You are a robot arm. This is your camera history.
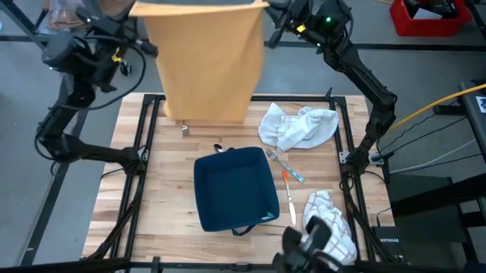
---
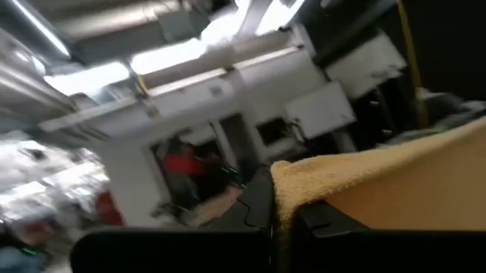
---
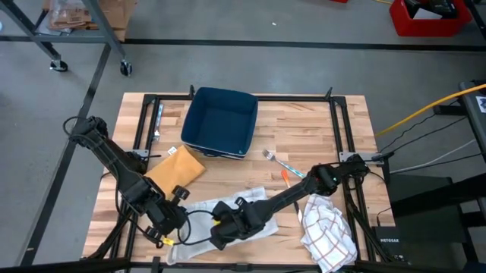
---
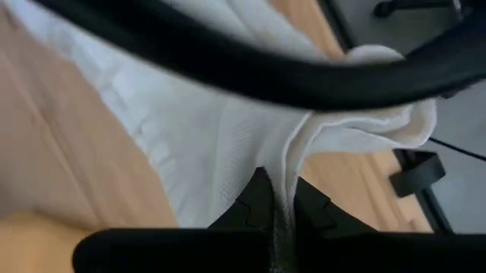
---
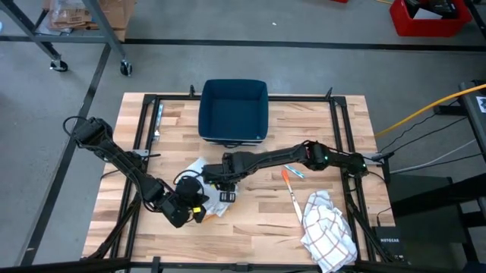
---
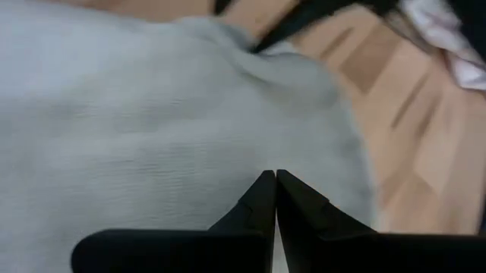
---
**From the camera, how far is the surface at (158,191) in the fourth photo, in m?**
Maybe 0.26 m.

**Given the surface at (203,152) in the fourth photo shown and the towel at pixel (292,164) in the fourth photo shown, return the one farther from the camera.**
Looks like the surface at (203,152) in the fourth photo shown.

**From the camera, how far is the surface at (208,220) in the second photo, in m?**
It's 3.00 m away.

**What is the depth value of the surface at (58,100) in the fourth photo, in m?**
Roughly 0.25 m from the viewpoint.

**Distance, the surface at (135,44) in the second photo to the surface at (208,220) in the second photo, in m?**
approx 2.56 m

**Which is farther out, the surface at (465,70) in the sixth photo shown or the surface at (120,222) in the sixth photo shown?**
The surface at (465,70) in the sixth photo shown is further.

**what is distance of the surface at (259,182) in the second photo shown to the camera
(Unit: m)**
0.09 m.

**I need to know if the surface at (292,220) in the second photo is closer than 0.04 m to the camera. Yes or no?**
no

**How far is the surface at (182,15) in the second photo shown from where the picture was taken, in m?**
That's 3.33 m.

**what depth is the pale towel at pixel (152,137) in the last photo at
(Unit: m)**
About 0.15 m from the camera.

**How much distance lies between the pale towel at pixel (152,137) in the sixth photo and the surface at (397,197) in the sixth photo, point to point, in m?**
0.23 m

